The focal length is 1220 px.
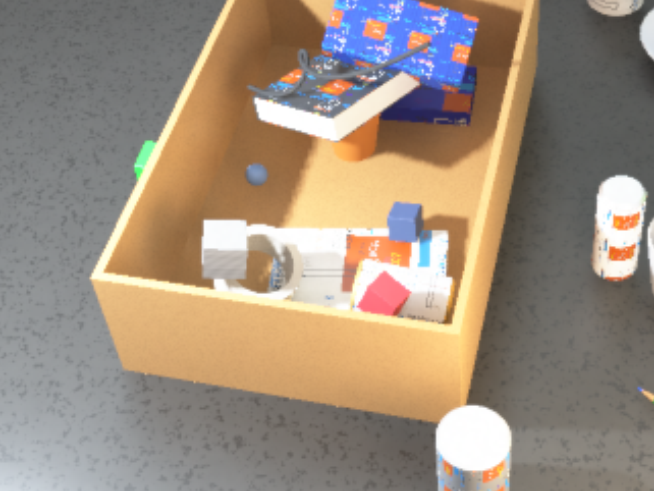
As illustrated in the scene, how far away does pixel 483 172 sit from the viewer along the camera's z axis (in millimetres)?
1593

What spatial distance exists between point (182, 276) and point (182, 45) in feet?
1.481

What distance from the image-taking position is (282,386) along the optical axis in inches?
54.43

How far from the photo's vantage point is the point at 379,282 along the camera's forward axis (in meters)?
1.308

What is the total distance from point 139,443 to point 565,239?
0.569 meters

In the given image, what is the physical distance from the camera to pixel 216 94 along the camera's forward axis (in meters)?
1.594

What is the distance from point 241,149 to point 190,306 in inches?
15.94

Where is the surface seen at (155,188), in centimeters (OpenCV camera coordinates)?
(-20.1, -6.7, 143.3)

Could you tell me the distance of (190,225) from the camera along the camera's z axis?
156.6cm

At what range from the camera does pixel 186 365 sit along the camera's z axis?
4.599 feet

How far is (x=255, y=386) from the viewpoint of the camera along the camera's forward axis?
1.397m

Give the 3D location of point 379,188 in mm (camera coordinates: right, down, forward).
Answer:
(69, -75, 1591)

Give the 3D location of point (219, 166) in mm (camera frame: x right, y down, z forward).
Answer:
(-146, -107, 1642)

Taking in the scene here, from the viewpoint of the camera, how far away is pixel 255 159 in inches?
64.80

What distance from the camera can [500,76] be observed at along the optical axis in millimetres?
1711
